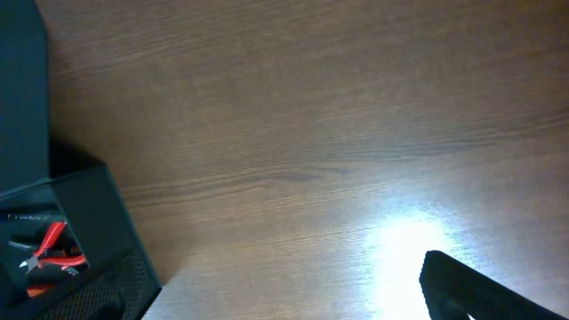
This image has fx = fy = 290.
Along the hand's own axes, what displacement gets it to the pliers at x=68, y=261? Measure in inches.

Left by 10.4 in, down by 7.5 in and forward by 7.6 in.

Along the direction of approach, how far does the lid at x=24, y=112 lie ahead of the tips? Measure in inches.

8.5 in.

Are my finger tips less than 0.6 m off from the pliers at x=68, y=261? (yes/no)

Yes.

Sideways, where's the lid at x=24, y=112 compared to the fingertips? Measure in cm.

Left by 26.8 cm.

